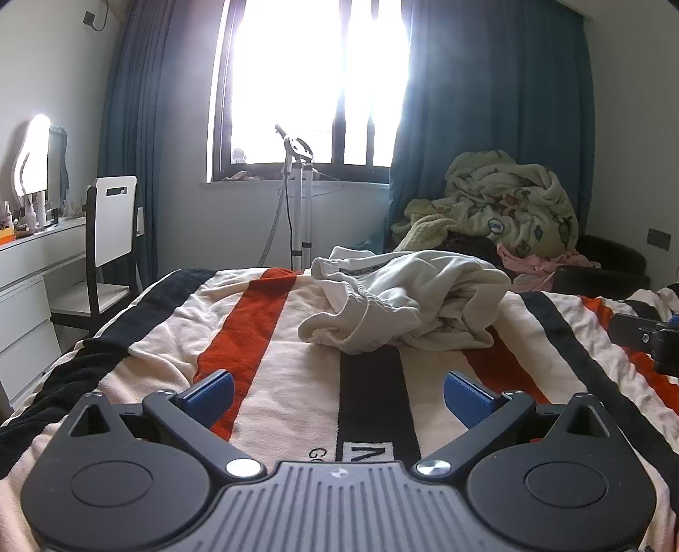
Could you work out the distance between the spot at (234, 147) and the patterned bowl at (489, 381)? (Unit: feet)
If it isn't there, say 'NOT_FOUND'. NOT_FOUND
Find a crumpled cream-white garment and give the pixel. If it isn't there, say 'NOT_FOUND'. (407, 301)
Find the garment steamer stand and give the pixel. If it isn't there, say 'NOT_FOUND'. (300, 201)
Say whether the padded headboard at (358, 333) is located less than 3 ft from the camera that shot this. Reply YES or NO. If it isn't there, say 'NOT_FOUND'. NOT_FOUND
